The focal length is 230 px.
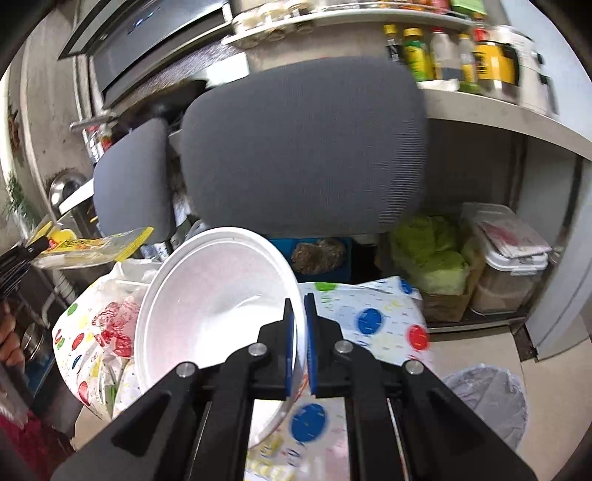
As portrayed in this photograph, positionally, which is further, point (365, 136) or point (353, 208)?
point (353, 208)

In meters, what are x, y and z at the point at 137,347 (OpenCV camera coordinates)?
(-0.123, 0.077, 0.135)

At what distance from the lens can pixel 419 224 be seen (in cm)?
60.8

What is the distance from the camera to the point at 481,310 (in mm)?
526

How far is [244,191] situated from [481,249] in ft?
1.89

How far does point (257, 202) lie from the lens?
343 millimetres

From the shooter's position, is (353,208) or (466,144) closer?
(353,208)

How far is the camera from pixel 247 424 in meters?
0.05

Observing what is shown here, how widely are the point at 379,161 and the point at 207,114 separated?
0.28 meters

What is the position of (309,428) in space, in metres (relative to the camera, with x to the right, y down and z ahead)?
(0.014, 0.175, 0.173)

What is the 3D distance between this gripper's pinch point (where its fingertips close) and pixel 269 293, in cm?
3.2

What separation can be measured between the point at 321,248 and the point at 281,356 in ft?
2.62

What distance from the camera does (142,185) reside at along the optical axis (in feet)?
1.23

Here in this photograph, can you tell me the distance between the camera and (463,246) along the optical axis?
51.7 cm

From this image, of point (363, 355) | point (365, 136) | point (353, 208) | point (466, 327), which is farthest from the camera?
point (466, 327)

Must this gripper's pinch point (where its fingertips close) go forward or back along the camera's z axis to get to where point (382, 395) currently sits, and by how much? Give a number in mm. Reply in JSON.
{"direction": "back", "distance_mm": 77}

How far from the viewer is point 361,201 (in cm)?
29.1

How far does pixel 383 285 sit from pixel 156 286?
1.012ft

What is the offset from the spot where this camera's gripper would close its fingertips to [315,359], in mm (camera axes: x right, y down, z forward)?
(6, 3, -53)

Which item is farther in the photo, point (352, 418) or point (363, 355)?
point (363, 355)

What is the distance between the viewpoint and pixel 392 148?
0.802 feet

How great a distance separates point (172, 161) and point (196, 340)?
0.36 meters

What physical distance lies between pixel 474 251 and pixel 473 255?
0.040ft

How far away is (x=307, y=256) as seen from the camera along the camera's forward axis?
2.803 ft

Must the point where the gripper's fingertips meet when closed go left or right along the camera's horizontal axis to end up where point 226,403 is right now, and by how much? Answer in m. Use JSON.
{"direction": "left", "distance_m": 0.020}

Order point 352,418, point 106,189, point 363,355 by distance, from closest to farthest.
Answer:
1. point 352,418
2. point 363,355
3. point 106,189

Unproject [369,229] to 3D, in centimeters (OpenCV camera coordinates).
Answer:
(10.5, -2.8, 30.9)
